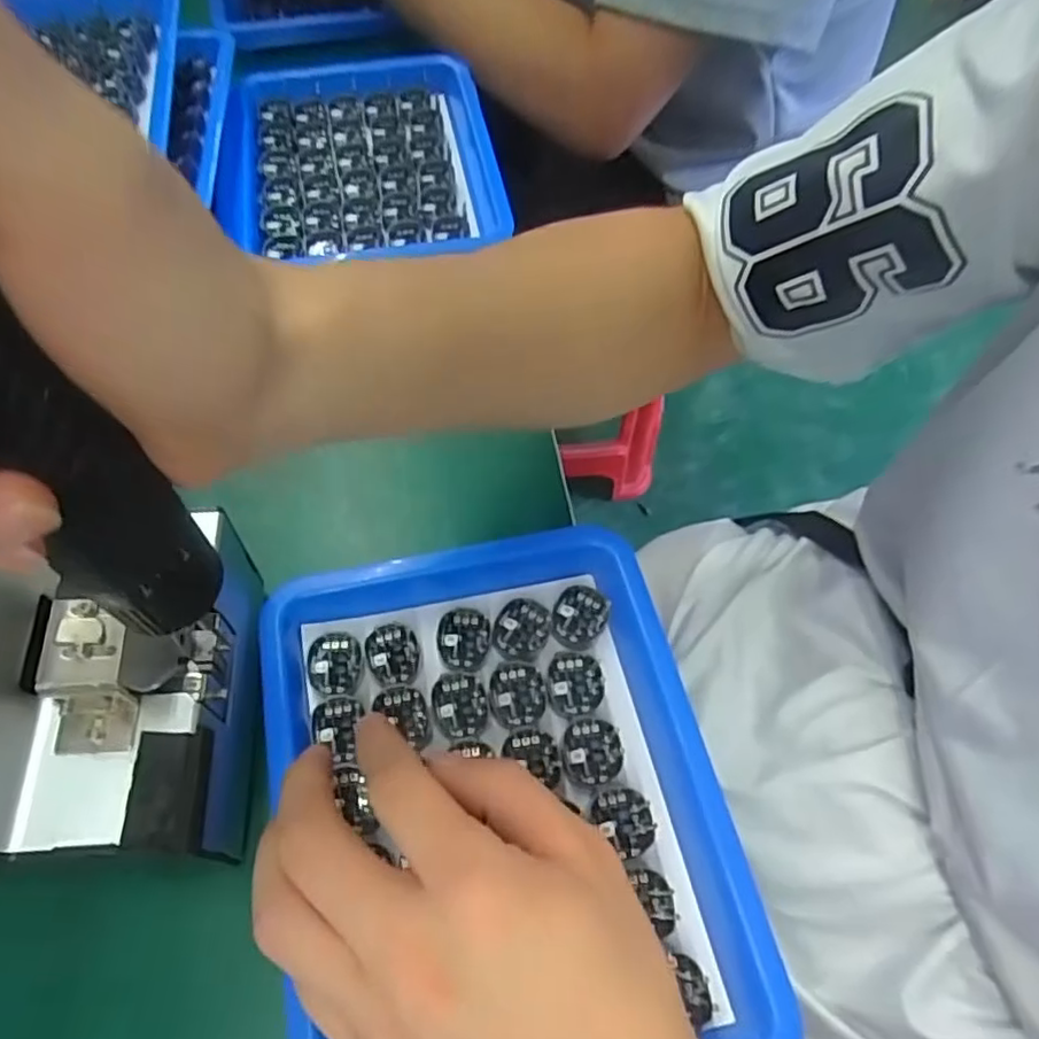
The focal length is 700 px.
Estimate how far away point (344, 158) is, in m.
0.468
